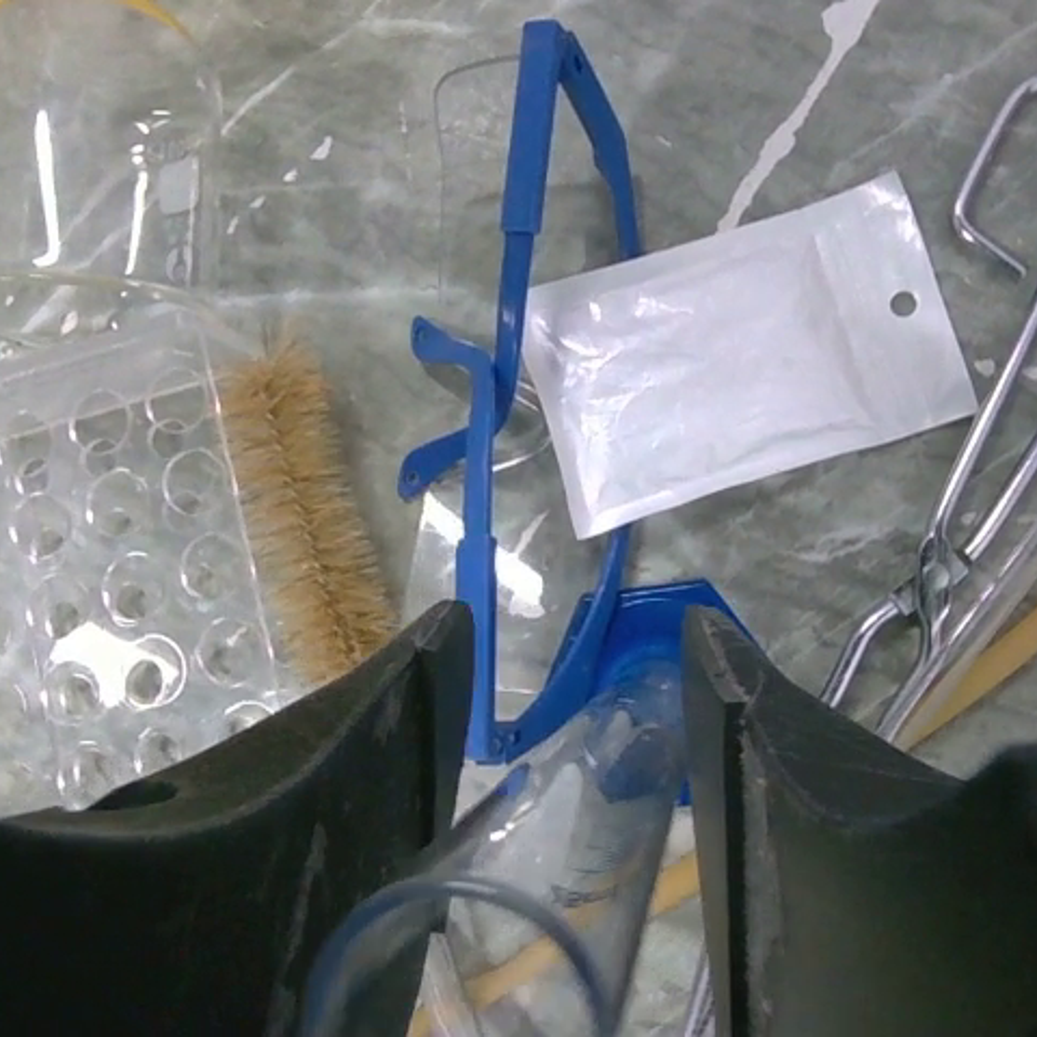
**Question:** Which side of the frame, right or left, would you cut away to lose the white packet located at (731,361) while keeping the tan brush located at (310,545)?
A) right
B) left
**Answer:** A) right

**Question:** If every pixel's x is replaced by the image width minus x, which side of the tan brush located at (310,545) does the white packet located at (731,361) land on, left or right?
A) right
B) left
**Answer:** B) left

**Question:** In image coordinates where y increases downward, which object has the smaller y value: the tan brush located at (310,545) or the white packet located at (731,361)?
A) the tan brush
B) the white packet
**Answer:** B) the white packet

